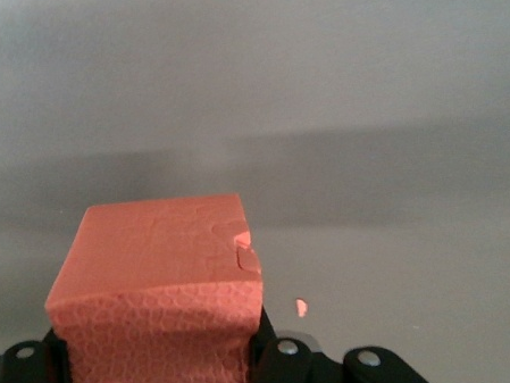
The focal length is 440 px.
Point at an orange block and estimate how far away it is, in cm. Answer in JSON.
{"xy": [155, 302], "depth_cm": 12.0}
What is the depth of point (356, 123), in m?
0.248
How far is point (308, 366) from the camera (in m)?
0.107
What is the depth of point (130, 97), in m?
0.261
